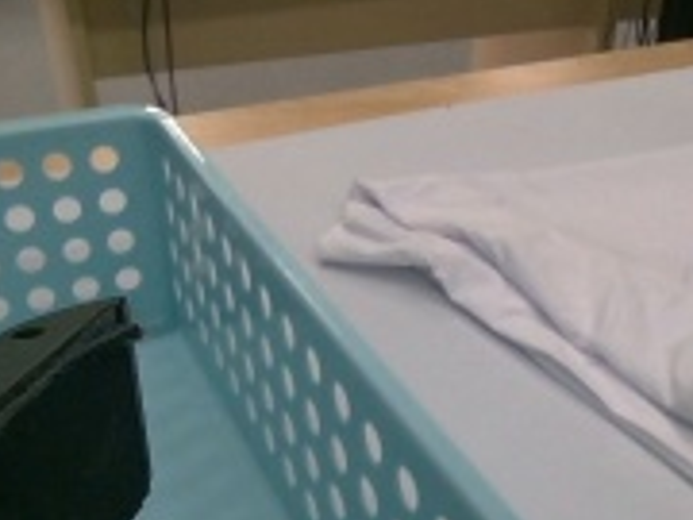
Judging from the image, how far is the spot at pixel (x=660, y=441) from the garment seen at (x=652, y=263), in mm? approx. 113 millimeters
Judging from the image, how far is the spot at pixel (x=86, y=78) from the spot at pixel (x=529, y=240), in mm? approx. 1445 millimeters
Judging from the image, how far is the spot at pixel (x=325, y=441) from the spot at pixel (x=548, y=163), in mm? approx. 300 millimeters
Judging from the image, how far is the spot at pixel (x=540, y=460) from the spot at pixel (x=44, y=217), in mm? approx. 188 millimeters
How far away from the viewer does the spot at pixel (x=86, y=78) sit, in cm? approx. 166.0 centimeters
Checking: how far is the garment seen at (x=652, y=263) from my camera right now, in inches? approx. 14.2 inches
